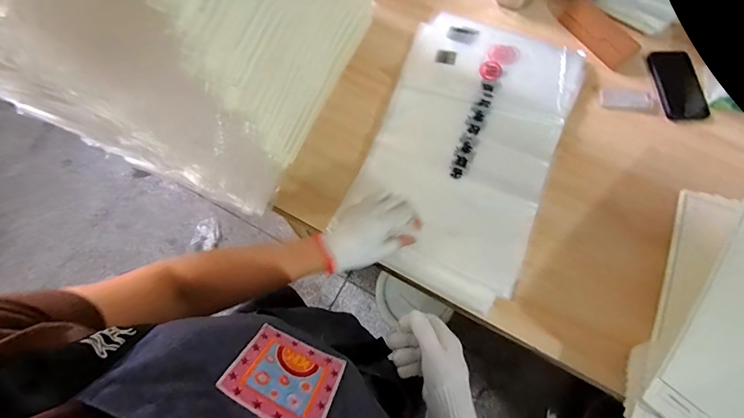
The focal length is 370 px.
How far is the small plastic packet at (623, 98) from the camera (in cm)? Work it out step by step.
Edges: (599, 97), (653, 99)
Real span across the line of sight ≈ 9.9 cm
Apparent span = √((653 − 599)² + (99 − 97)²) = 54 px
Distance from the camera = focal length × real span ÷ apparent span = 370 × 9.9 ÷ 54 = 67.8 cm
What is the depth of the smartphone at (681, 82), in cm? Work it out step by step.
Edges: (665, 51), (690, 120)
Real span across the line of sight ≈ 14.0 cm
Apparent span = √((690 − 665)² + (120 − 51)²) = 73 px
Distance from the camera = focal length × real span ÷ apparent span = 370 × 14.0 ÷ 73 = 71.0 cm
